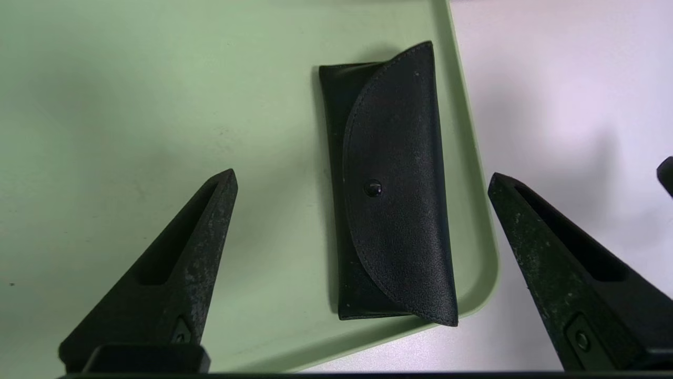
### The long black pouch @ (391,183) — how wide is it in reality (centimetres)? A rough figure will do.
7 centimetres, roughly.

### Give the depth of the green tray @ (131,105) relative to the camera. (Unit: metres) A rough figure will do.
It's roughly 0.20 metres from the lens.

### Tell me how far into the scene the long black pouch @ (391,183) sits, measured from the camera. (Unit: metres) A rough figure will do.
The long black pouch @ (391,183) sits about 0.20 metres away.

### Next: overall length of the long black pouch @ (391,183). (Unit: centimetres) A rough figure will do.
I make the long black pouch @ (391,183) about 15 centimetres.

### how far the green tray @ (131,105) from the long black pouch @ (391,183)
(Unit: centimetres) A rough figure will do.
About 16 centimetres, straight-line.

